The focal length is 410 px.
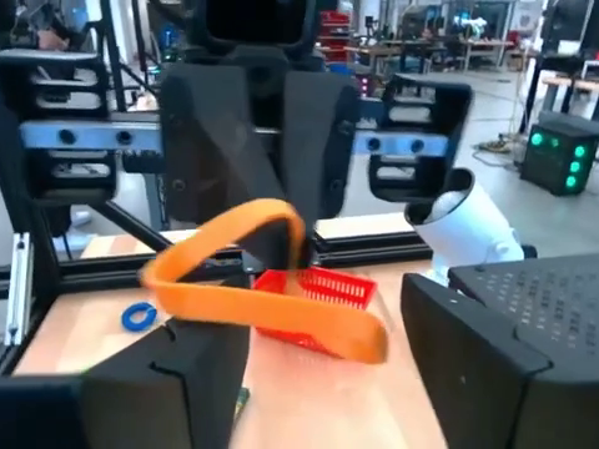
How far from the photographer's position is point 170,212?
157mm

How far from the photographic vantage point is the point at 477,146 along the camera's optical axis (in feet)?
13.422

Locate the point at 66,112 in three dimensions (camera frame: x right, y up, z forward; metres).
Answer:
(-0.089, 0.043, 0.153)

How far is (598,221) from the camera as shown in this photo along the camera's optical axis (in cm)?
278.3

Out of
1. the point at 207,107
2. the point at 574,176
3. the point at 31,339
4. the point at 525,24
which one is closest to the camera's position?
the point at 207,107

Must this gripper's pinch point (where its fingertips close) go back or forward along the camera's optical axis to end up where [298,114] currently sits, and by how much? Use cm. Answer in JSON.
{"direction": "forward", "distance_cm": 3.1}

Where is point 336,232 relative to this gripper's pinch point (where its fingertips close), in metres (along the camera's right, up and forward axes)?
(0.064, 0.002, 0.703)

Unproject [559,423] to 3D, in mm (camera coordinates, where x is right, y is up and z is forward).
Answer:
(34, -26, 54)

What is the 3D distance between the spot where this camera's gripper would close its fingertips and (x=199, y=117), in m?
0.071

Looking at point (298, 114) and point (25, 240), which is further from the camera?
point (25, 240)

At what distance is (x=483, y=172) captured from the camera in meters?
3.683

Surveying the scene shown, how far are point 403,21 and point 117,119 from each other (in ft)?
18.372

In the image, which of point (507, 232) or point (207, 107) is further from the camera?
point (507, 232)

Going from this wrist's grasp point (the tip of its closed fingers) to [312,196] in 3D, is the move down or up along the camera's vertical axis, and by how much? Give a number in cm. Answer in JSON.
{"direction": "up", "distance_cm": 2.6}

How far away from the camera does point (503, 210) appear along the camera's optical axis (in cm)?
295.0

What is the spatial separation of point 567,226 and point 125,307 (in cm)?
295.4

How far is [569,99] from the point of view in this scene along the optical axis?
11.759 ft

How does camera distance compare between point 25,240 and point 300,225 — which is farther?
point 25,240

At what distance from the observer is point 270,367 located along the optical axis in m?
0.491

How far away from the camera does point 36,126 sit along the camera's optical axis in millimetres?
145

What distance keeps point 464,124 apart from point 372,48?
5.359 m

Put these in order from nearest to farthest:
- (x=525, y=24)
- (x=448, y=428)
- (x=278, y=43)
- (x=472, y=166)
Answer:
(x=448, y=428) < (x=278, y=43) < (x=472, y=166) < (x=525, y=24)

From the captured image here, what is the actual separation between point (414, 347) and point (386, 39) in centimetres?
558.0

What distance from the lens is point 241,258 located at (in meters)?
0.693

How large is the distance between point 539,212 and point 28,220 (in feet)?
10.436

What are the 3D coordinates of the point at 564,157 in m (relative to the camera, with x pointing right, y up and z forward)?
(2.103, 0.530, 3.223)

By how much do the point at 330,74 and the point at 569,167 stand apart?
12.256 feet
